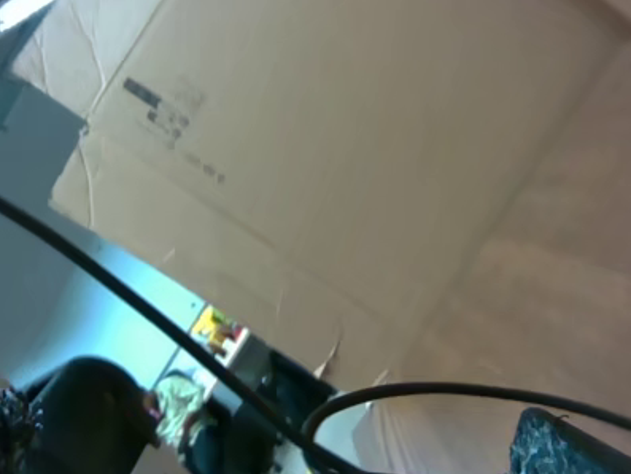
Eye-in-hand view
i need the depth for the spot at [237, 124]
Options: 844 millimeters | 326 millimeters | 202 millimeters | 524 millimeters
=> 844 millimeters
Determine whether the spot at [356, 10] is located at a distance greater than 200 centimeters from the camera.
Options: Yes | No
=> No
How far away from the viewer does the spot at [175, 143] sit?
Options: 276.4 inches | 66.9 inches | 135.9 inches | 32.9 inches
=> 32.9 inches
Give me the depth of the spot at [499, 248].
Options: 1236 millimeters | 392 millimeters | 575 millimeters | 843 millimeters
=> 843 millimeters
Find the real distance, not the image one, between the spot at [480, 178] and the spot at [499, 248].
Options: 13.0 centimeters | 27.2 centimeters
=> 13.0 centimeters
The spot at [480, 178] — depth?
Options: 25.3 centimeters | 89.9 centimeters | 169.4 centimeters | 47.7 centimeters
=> 89.9 centimeters
